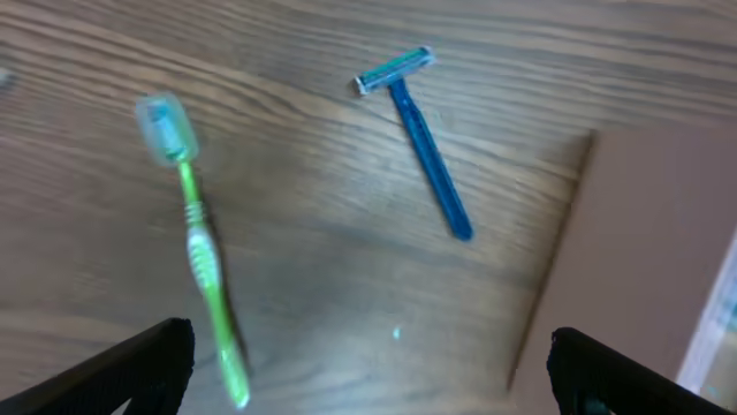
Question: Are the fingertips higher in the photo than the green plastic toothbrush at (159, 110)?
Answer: No.

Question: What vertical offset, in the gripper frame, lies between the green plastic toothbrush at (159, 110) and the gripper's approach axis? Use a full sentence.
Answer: Measured in the wrist cam image, the green plastic toothbrush's vertical distance from the end effector's aim line is 35 mm up.

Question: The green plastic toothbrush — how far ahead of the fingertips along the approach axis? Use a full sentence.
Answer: Depth-wise, along the approach, the green plastic toothbrush lies in front of the fingers by 117 mm.

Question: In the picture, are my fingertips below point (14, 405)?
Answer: No.

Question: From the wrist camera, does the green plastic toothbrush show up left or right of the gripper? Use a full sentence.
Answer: To center on the green plastic toothbrush, the arm must translate left.

